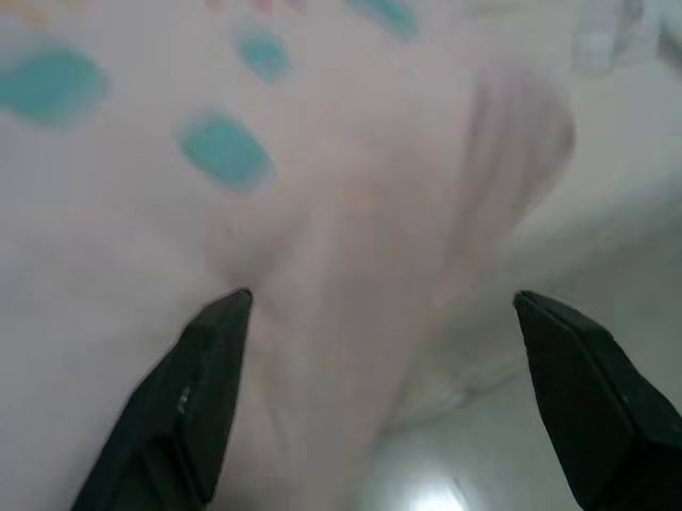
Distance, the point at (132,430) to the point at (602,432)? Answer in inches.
~3.0 inches
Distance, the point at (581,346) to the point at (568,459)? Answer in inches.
~0.9 inches
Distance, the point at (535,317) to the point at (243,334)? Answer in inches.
~2.7 inches
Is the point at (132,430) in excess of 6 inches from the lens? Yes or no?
no
